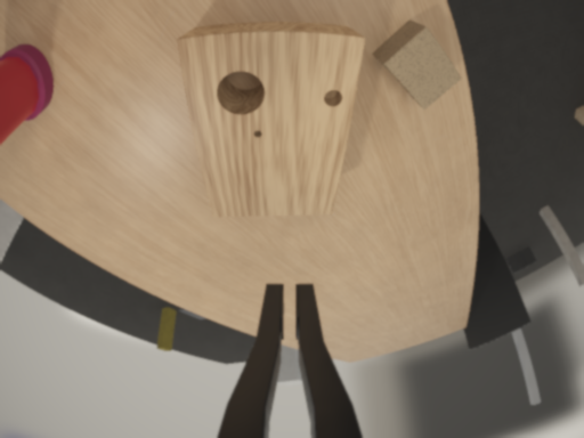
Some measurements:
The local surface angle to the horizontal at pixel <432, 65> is 0°.
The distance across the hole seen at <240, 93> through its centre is 3.6 cm.
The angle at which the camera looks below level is 40°.
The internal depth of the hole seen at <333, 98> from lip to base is 1.7 cm.
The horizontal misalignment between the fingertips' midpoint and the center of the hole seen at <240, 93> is 4.2 cm.
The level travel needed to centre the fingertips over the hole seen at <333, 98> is 4.8 cm.
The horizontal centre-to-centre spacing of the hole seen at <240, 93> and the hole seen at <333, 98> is 7.0 cm.
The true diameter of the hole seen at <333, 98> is 1.4 cm.
